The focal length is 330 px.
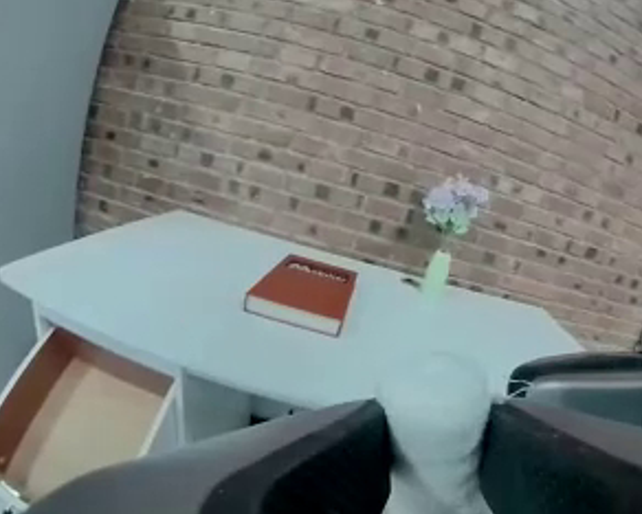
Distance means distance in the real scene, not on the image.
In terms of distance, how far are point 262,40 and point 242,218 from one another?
56.3 centimetres

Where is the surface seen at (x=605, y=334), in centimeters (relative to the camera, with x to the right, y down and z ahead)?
(112.5, 34.7, 100.0)

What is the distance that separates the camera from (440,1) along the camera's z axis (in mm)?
818

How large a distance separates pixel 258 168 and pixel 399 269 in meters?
0.557

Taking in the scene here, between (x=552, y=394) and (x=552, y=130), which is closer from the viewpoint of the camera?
(x=552, y=394)

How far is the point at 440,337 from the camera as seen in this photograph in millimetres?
691

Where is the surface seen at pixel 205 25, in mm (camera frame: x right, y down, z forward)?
(-416, -726, 974)

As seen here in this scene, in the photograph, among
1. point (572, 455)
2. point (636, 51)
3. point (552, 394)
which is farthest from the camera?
point (636, 51)

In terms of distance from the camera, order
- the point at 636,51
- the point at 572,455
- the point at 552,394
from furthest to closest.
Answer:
the point at 636,51, the point at 552,394, the point at 572,455

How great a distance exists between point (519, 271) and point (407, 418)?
3.682 ft

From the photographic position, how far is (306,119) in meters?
0.998

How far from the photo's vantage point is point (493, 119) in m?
0.886

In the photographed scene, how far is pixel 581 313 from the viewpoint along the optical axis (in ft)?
3.268

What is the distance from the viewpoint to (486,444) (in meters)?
0.086

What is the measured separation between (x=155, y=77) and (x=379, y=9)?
0.761 metres

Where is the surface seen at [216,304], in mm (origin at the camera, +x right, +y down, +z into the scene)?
(-198, 88, 651)

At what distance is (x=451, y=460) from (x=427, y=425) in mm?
16

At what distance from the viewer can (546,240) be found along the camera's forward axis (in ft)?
3.124

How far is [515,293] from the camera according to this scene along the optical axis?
1.024 meters

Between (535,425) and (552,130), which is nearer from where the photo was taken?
(535,425)

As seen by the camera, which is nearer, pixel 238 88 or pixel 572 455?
pixel 572 455

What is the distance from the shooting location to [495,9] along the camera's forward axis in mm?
787
